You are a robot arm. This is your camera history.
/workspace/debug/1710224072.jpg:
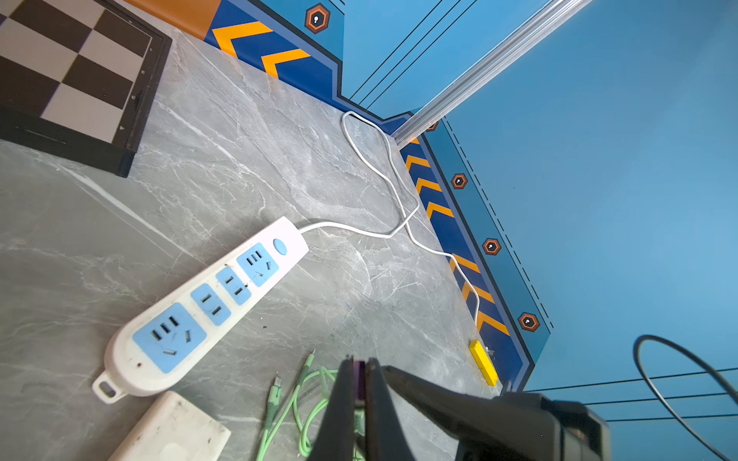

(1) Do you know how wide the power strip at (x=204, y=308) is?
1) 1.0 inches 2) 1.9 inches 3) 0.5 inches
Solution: 2)
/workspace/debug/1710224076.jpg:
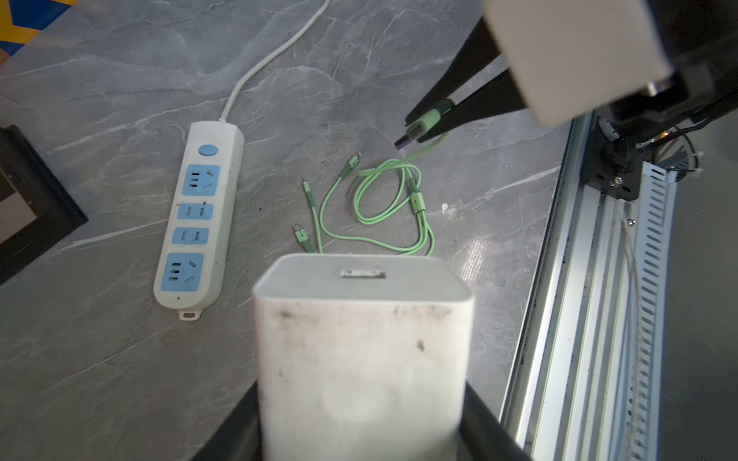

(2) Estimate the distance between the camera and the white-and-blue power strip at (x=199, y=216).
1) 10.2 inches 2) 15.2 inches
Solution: 1)
